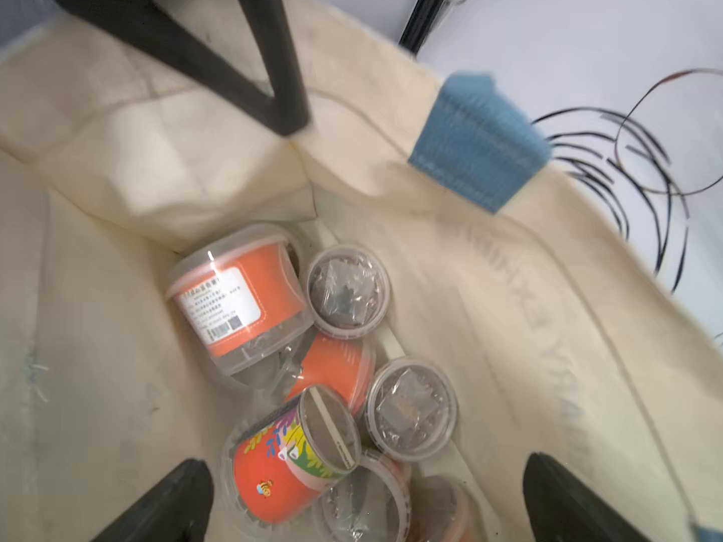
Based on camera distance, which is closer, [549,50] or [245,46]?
[245,46]

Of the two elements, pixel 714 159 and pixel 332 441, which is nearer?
pixel 332 441

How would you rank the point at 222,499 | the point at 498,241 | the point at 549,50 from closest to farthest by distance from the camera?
the point at 498,241 < the point at 222,499 < the point at 549,50

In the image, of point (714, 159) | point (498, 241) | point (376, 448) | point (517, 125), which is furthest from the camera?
point (714, 159)

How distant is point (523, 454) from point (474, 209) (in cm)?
13.8

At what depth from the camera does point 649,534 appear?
119 mm

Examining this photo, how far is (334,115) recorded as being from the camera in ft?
0.449

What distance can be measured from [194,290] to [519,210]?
0.556 ft

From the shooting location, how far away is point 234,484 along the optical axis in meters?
0.199

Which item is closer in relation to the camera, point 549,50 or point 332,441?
point 332,441

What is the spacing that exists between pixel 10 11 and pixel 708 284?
2.570 ft

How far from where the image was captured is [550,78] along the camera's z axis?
478 mm

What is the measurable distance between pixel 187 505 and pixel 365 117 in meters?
0.127

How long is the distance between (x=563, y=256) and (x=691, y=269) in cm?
38.1

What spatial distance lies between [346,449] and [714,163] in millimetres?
452

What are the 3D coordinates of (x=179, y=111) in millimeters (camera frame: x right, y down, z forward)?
(-74, -60, 139)

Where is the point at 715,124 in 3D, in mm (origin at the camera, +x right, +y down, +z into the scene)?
(363, -140, 342)

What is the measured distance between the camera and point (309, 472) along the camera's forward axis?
18.6cm

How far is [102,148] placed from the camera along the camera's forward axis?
0.144m

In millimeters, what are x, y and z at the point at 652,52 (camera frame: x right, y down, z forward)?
(329, -229, 380)

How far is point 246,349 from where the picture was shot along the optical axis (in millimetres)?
193

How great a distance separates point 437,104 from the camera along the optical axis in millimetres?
115

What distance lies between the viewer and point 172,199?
0.557 feet
